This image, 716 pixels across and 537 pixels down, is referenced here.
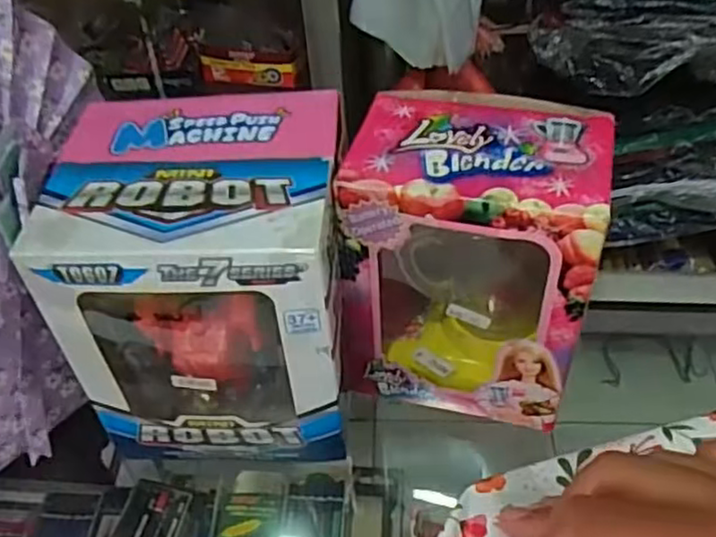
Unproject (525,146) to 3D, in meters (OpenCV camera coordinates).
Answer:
(0.070, -0.051, 0.293)

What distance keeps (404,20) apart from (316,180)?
720 millimetres

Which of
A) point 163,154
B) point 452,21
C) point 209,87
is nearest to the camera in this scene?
point 163,154

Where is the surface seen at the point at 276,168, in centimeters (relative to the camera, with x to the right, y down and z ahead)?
(-3.5, -4.2, 29.2)

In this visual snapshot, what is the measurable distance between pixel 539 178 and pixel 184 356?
0.551 ft

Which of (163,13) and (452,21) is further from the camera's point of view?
(163,13)

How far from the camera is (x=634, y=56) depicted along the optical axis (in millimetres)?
980

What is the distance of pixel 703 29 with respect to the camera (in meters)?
0.941

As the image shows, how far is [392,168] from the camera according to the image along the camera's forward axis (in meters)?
0.288

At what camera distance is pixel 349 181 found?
285 millimetres

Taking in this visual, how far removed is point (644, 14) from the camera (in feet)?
3.082

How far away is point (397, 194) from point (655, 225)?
41.07 inches

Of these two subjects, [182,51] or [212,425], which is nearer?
[212,425]

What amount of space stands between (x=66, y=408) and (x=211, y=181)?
17.2 cm

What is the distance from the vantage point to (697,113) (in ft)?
3.529

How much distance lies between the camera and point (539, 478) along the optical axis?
244mm

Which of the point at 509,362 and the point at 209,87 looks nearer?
the point at 509,362

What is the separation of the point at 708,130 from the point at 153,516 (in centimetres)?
98.5

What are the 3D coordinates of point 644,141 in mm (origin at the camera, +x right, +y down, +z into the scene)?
(456, -202, 1114)

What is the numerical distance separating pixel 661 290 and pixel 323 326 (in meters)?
0.252

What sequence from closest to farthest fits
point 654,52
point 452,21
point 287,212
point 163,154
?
point 287,212
point 163,154
point 452,21
point 654,52

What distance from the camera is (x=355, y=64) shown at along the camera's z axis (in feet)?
4.271

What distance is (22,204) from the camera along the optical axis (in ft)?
0.911
